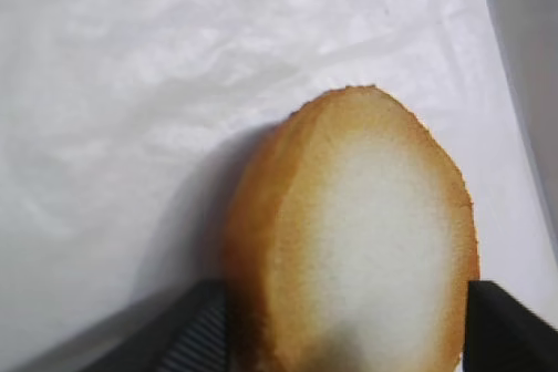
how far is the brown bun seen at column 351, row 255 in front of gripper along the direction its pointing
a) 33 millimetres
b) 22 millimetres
b) 22 millimetres

